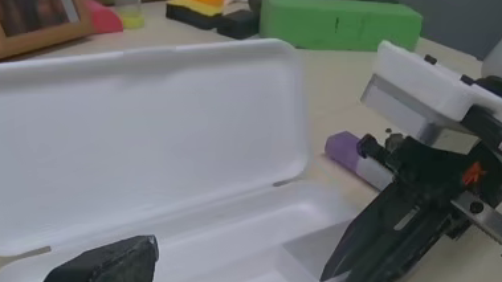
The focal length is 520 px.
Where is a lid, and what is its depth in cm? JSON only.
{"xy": [70, 148], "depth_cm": 26.4}
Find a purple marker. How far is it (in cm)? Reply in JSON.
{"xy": [341, 146], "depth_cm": 39.8}
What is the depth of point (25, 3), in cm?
49.6
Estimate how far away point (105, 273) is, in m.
0.078
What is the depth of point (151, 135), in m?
0.291
